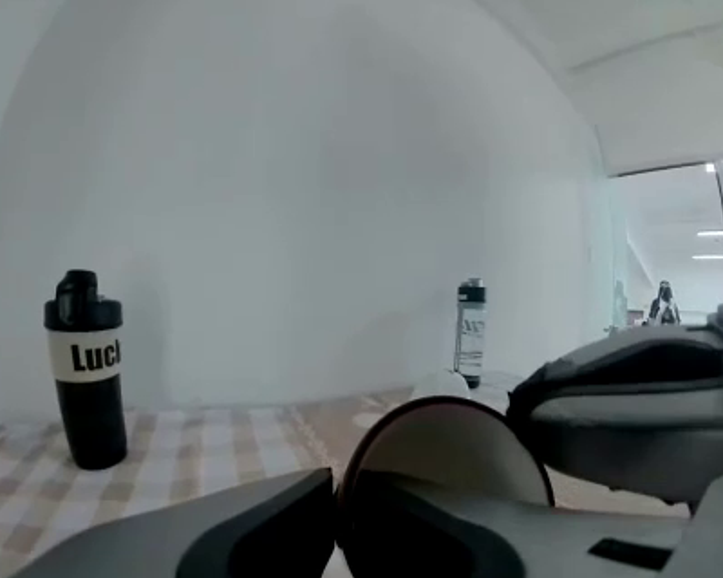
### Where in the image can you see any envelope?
I can't spot any envelope.

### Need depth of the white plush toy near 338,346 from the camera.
No white plush toy in view, so I can't say.

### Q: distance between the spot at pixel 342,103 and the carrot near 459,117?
I can't answer that: there isn't a carrot in the photo.

